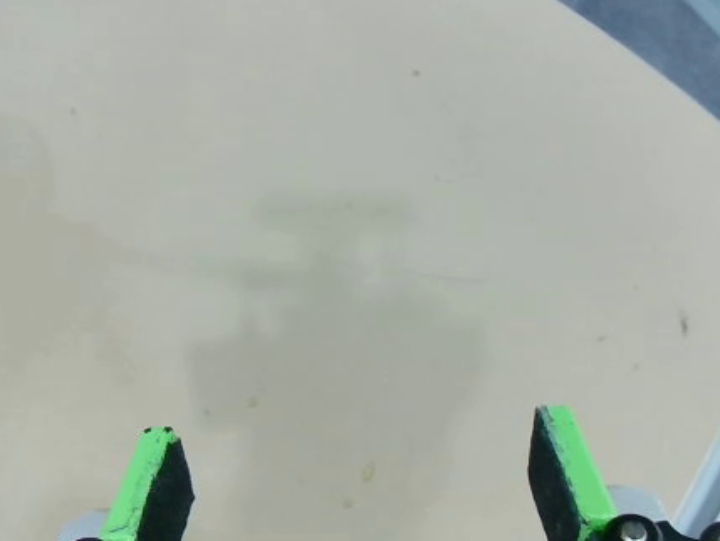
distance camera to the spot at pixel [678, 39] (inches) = 53.5
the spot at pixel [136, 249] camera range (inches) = 12.5
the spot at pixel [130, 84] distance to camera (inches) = 12.5
